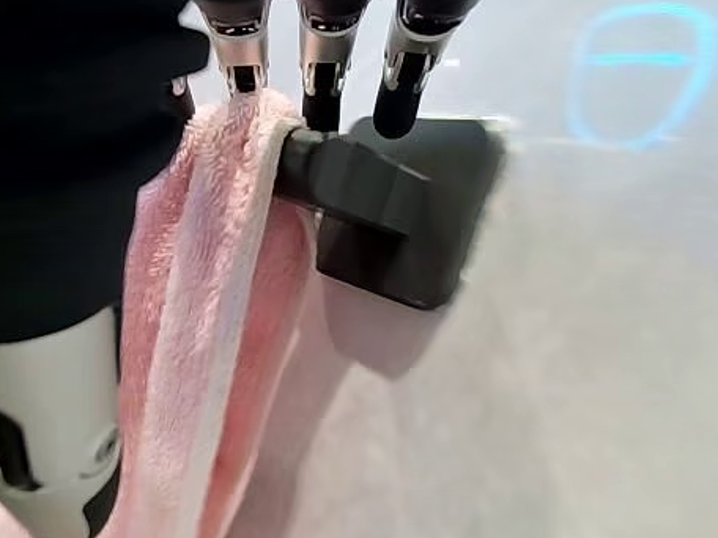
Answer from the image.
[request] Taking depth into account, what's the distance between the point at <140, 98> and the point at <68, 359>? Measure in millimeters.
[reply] They're about 42 mm apart.
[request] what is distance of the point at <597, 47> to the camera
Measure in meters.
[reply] About 0.235 m from the camera.
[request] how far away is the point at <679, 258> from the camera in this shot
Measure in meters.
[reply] It's 0.197 m away.
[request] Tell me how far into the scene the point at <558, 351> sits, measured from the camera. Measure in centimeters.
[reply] I'd say 21.0 cm.
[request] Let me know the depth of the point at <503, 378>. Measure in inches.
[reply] Around 8.6 in.
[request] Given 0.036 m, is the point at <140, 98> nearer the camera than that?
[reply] no
